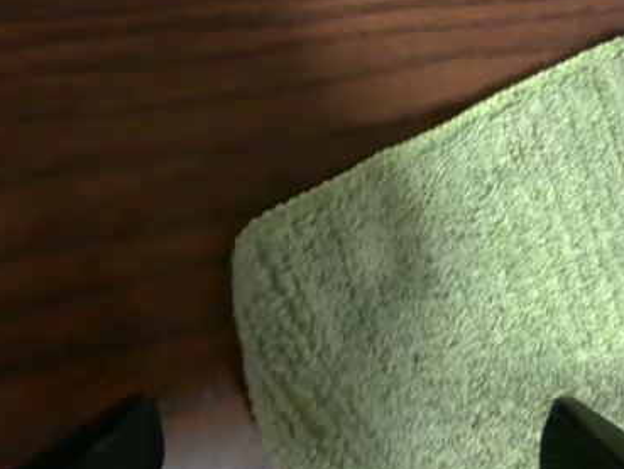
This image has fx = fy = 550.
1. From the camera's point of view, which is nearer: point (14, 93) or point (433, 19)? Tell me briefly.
Point (14, 93), I think.
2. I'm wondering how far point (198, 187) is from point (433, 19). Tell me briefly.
About 3.0 inches, straight-line.
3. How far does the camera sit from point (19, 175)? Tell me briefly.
Close to 4.1 inches.
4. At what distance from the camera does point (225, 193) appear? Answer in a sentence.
It's about 4.7 inches away.
